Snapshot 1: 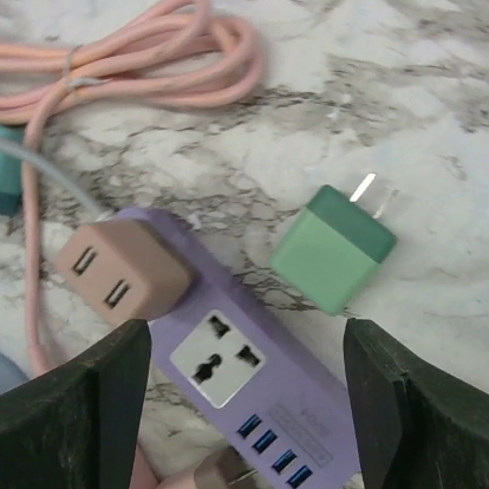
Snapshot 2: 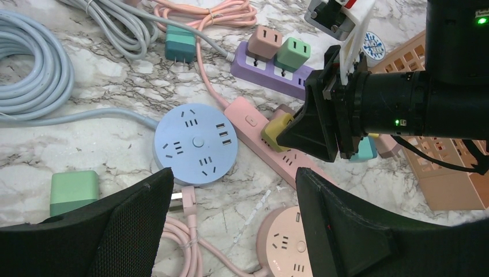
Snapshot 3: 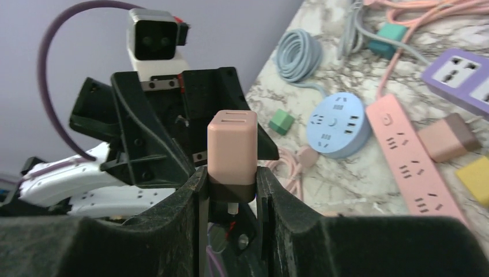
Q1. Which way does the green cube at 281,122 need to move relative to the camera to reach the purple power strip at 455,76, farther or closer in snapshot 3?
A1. Closer

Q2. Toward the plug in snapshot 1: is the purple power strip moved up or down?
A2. Up

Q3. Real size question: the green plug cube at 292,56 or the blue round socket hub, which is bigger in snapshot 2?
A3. The blue round socket hub

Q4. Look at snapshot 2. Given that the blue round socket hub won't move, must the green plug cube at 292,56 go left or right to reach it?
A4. Left

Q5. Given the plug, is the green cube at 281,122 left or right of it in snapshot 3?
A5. Left

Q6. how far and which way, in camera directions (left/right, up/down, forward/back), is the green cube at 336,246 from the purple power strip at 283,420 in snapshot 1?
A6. Right by 22 mm; up by 76 mm; back by 7 mm

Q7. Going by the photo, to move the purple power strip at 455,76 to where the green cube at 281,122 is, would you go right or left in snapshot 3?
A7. Left

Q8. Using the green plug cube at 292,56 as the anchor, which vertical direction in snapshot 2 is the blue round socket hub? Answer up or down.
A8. Down

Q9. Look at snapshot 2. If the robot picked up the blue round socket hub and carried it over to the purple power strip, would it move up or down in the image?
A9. Up

